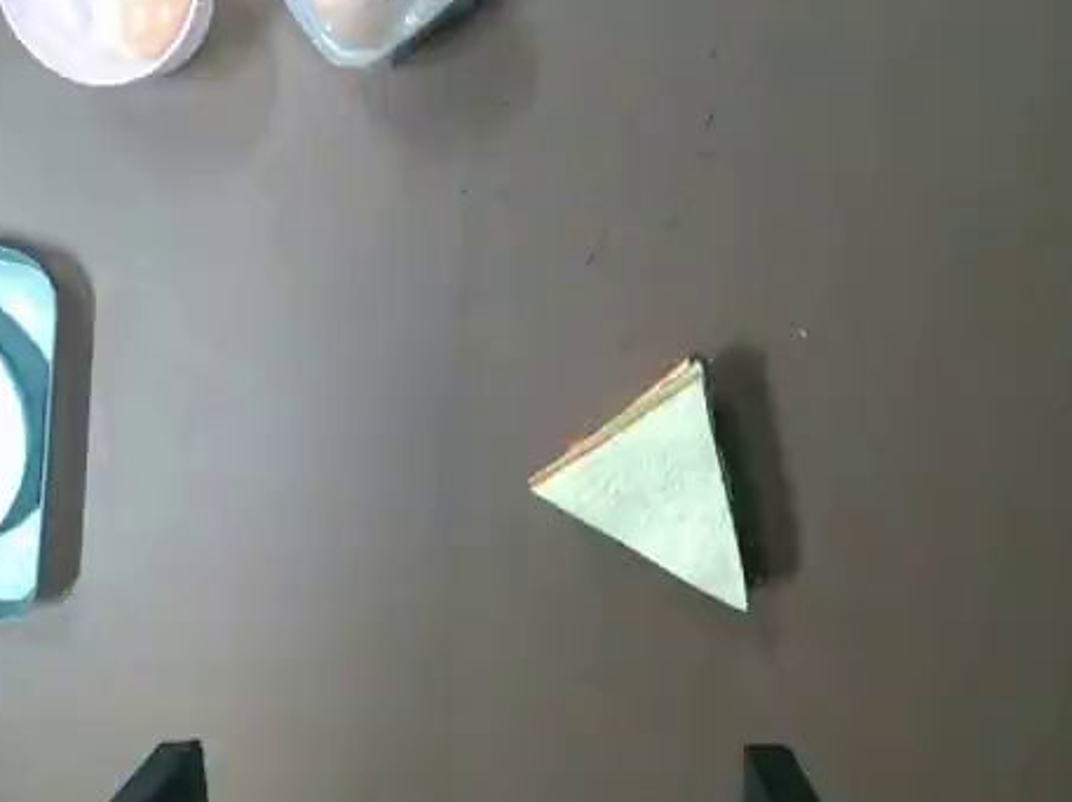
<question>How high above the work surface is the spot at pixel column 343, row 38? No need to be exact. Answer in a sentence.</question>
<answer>It's 45 mm up.</answer>
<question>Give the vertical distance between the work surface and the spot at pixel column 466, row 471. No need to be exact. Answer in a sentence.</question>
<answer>It's 0 mm up.</answer>
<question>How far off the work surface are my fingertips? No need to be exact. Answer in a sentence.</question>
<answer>I'd estimate 413 mm.</answer>
